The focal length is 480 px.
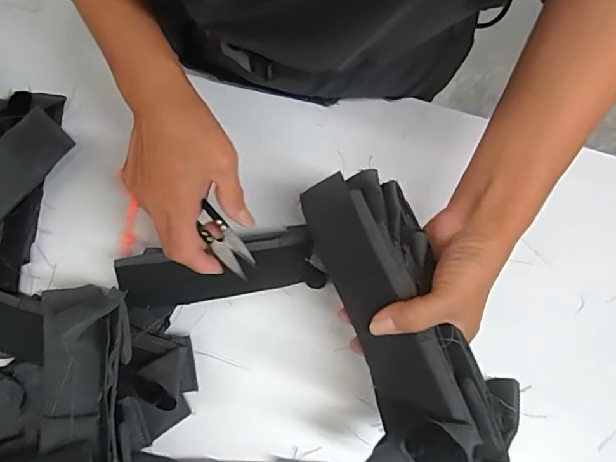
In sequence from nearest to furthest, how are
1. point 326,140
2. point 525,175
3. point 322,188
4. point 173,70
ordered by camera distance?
point 173,70
point 525,175
point 322,188
point 326,140

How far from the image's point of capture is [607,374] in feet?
1.50

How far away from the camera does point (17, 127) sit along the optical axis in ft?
1.23

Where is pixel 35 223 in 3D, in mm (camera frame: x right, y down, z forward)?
(-256, -8, 415)

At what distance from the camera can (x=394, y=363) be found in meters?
0.33

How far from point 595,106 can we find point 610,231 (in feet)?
0.71

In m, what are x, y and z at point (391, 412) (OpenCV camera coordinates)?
(0.052, 0.120, 0.330)

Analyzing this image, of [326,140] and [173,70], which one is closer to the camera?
[173,70]

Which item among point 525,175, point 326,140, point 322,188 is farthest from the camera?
point 326,140

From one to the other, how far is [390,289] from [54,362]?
26.1 cm

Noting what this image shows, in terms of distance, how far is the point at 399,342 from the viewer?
332mm

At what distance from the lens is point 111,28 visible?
29.0cm

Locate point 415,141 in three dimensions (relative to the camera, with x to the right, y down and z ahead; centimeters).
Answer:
(10.0, -8.8, 48.5)

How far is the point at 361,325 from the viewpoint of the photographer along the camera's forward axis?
1.125ft

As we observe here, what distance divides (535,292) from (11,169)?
48.4 cm

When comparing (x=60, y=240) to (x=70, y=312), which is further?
(x=60, y=240)

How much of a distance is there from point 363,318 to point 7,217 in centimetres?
31.6

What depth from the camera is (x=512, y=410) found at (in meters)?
0.32

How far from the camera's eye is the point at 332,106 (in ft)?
1.55

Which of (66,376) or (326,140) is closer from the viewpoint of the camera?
(66,376)

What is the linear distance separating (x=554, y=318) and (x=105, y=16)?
44.7cm

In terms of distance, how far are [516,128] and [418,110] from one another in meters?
0.16

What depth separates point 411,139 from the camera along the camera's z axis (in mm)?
485
